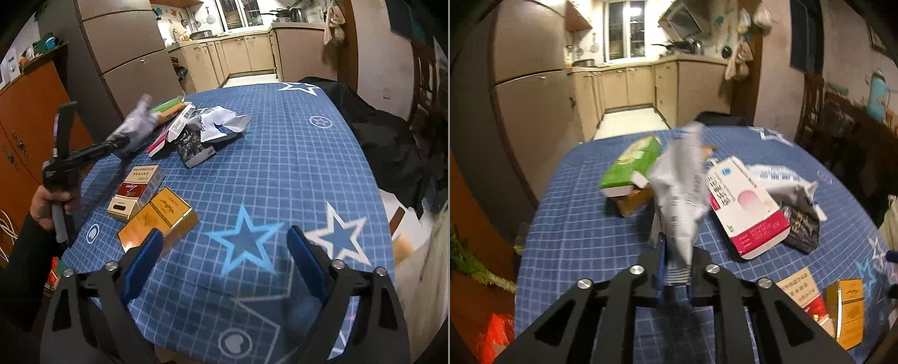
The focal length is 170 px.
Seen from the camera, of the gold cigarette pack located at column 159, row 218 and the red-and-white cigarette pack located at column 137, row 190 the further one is the red-and-white cigarette pack.
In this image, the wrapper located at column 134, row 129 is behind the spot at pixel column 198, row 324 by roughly 16.8 cm.
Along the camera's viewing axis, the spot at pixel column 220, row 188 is 20.2 cm out.
